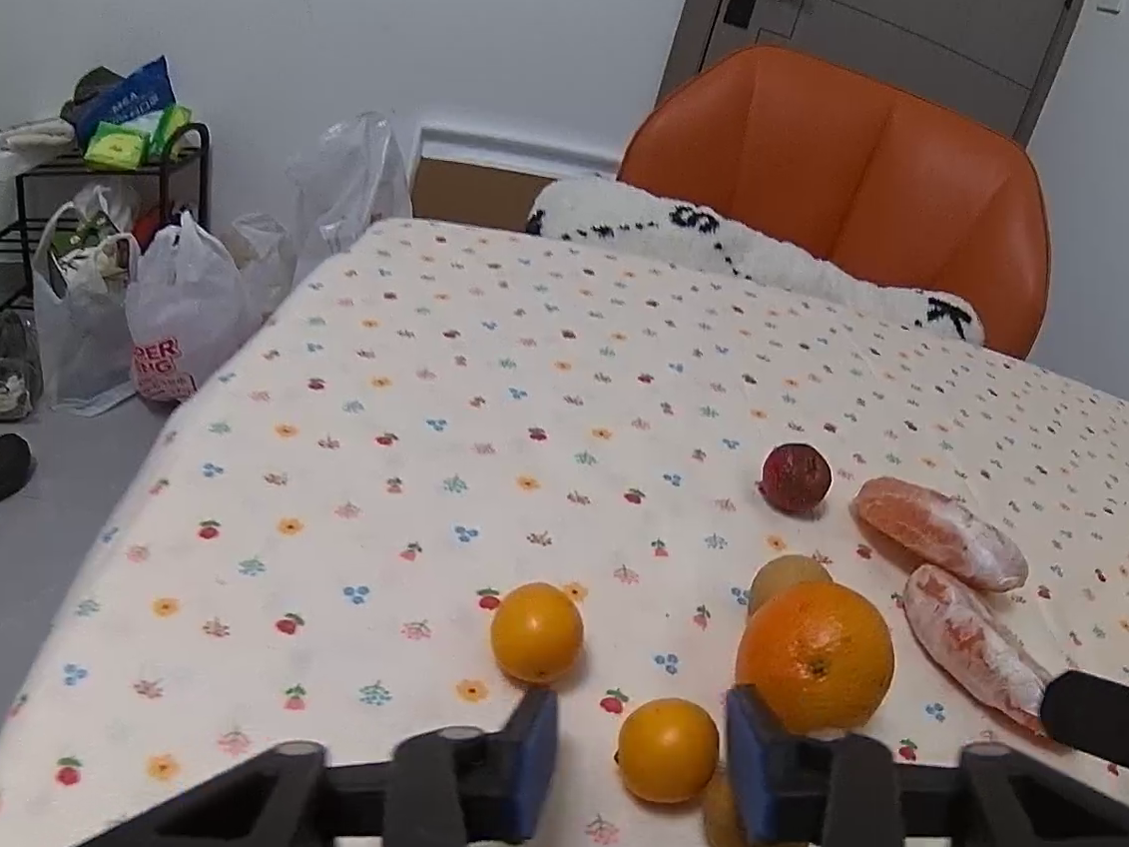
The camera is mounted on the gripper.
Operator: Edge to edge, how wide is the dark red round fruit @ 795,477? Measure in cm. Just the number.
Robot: 2.6
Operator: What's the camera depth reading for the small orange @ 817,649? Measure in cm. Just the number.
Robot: 17.7
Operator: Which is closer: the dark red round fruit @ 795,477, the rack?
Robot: dark red round fruit
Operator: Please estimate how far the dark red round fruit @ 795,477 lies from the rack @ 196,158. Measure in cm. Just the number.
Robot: 167.4
